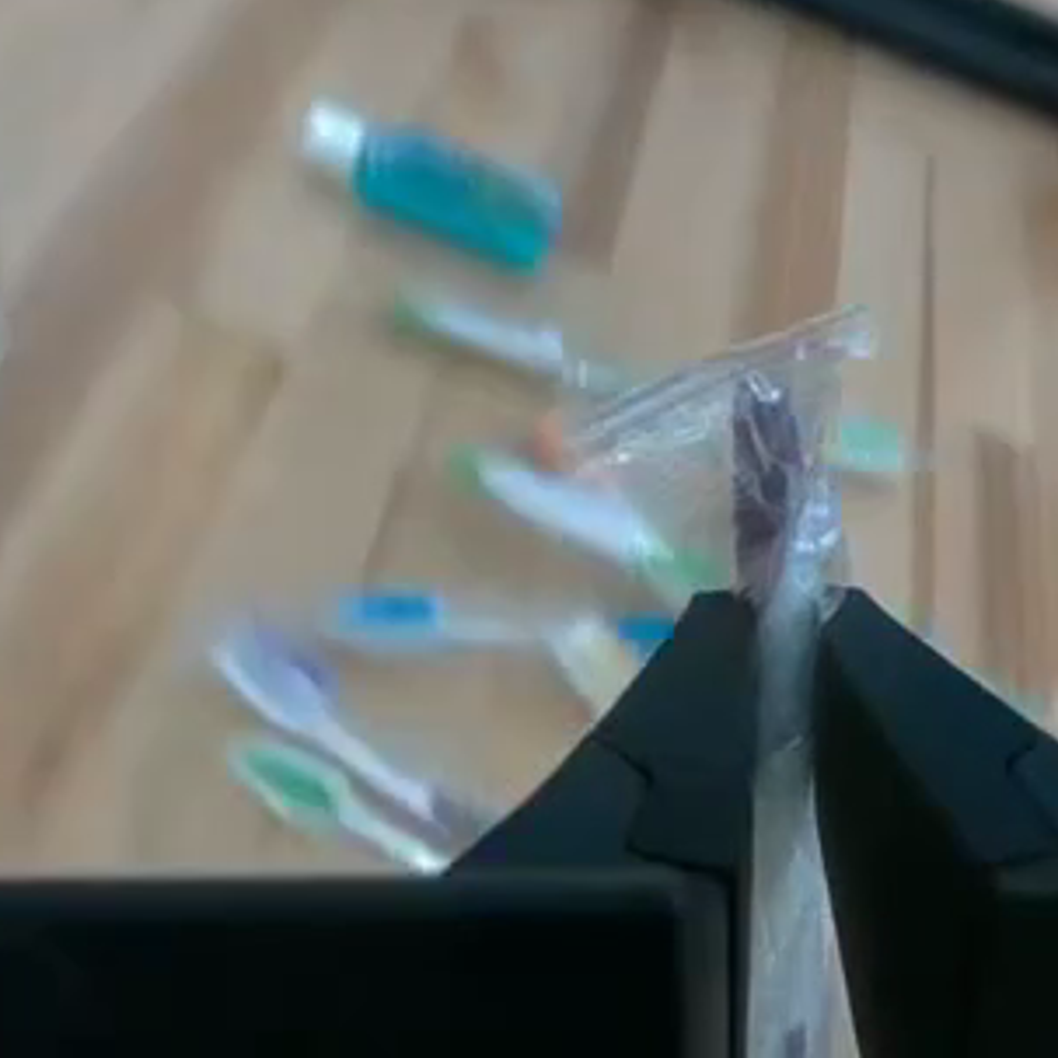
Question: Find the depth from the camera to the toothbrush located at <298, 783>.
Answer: about 277 mm

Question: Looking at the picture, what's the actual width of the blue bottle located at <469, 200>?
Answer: about 32 mm

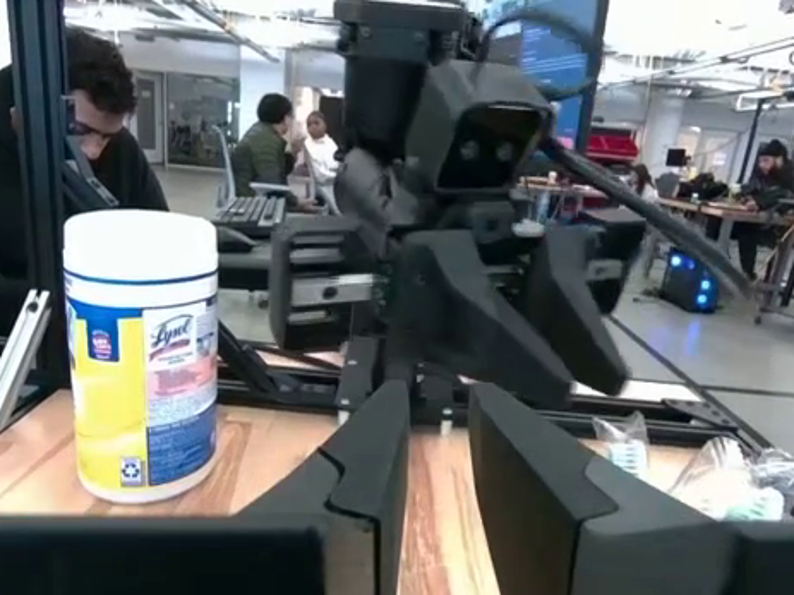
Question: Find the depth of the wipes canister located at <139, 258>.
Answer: about 375 mm

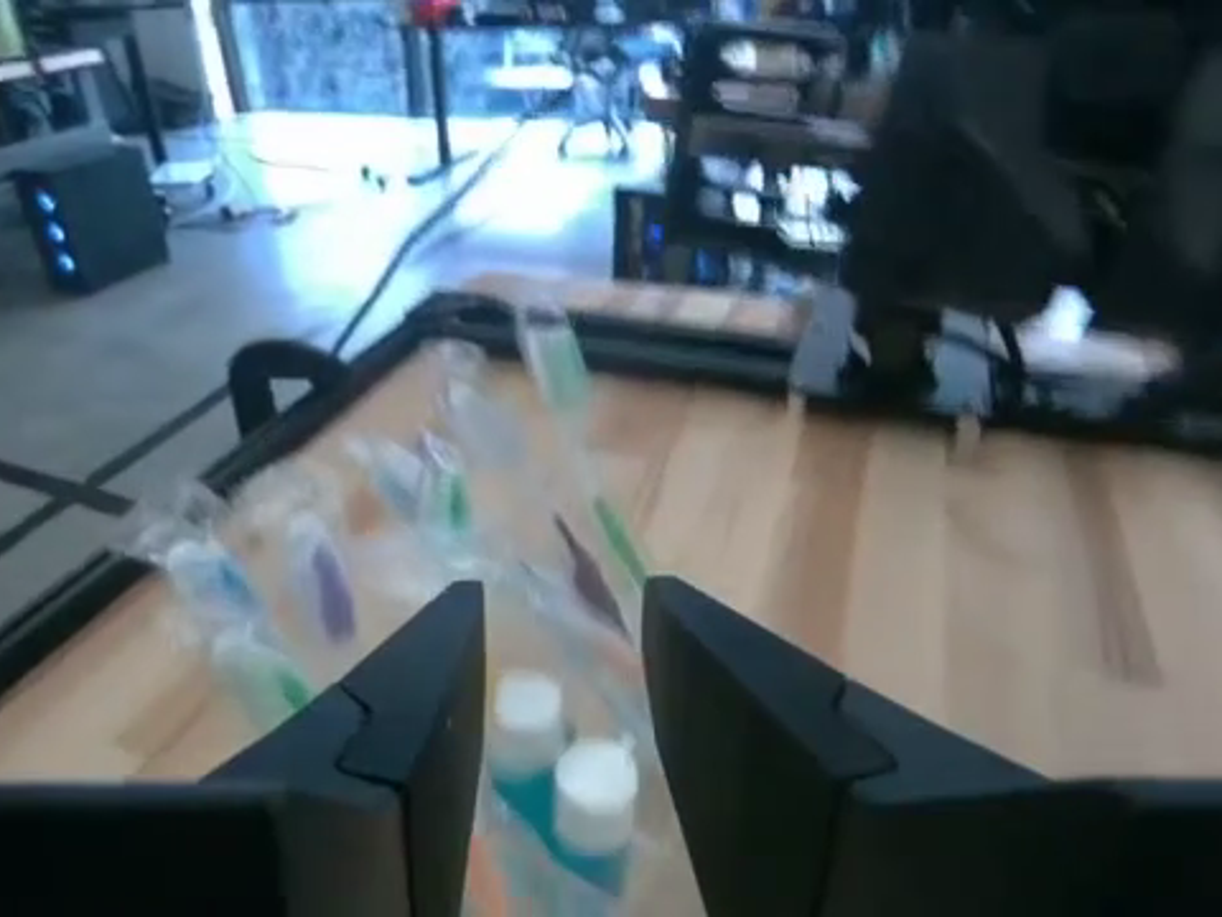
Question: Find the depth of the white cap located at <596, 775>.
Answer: about 227 mm

